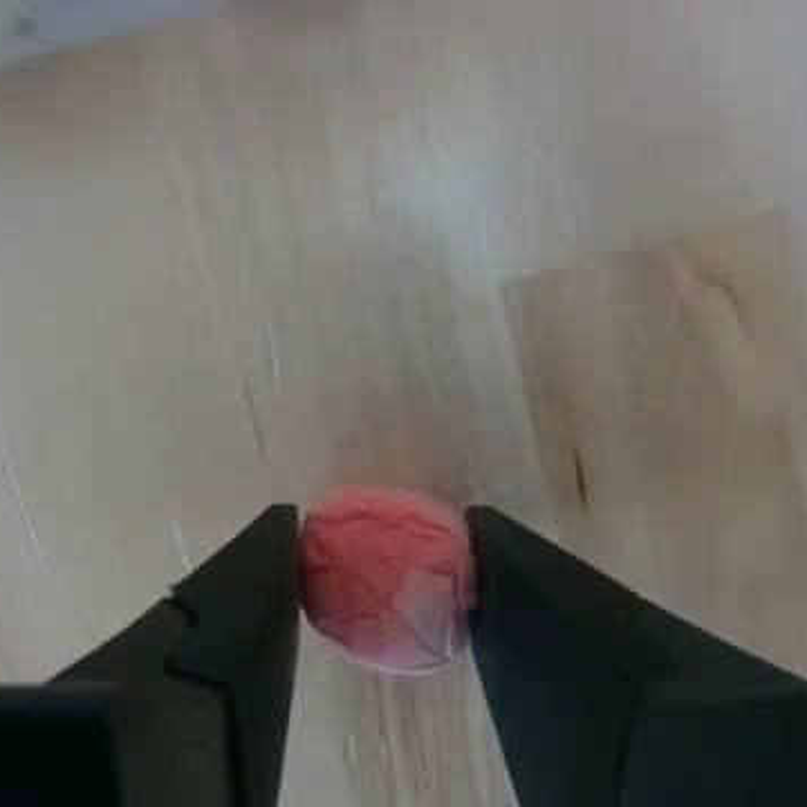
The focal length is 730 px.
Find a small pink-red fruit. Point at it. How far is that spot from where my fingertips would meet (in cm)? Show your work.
Where the fingertips would meet: at (381, 540), depth ≈ 11.0 cm
Small pink-red fruit: at (388, 577), depth ≈ 9.3 cm
Ahead = object depth - fingertip depth = 9.3 - 11.0 = -1.7 cm
Right of the fingertips ≈ 0.0 cm
Down from the fingertips ≈ 0.2 cm
Total distance = sqrt(ahead^2 + right^2 + down^2) = sqrt((-1.7)^2 + 0.0^2 + 0.2^2) = 1.7 cm
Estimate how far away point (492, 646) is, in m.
0.088
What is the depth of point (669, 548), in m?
0.110
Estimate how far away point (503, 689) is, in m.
0.085
